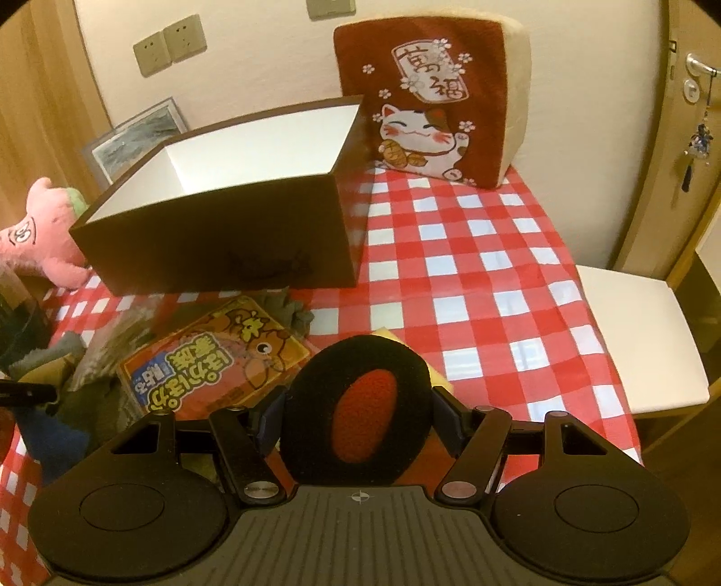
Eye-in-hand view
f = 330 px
- How much further from the lens than point column 614, row 390 is point column 122, row 81, in cm?
- 27.5 centimeters.
- how far away is the cat cushion at pixel column 433, row 95 from the camera in this shot
Answer in cm.
- 33.7 centimeters.
- How much larger is the depth of the white chair at pixel column 640, row 334 than that of point column 399, row 414, in cm?
- 44.0 centimeters.
- What's the camera depth reading for point column 423, row 376, in cm?
- 13.4 centimeters.
